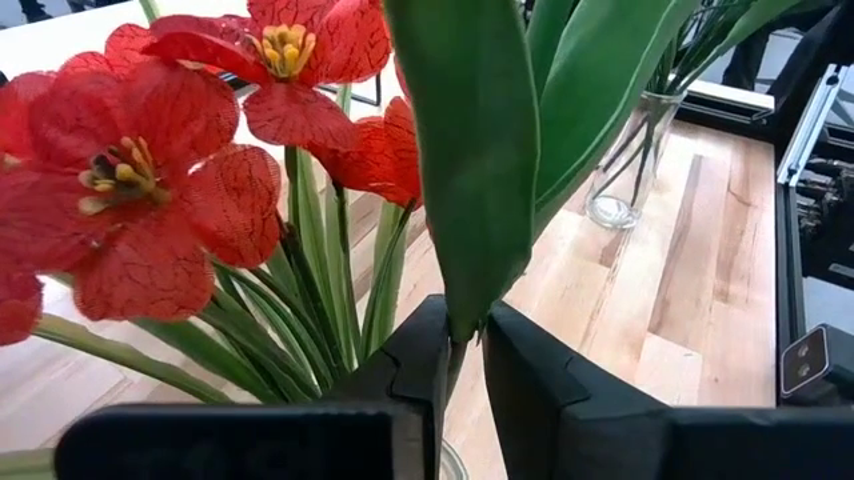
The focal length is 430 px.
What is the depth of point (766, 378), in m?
0.328
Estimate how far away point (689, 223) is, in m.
0.463
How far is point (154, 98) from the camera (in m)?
0.068
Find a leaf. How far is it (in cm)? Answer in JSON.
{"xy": [458, 38], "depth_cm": 6.6}
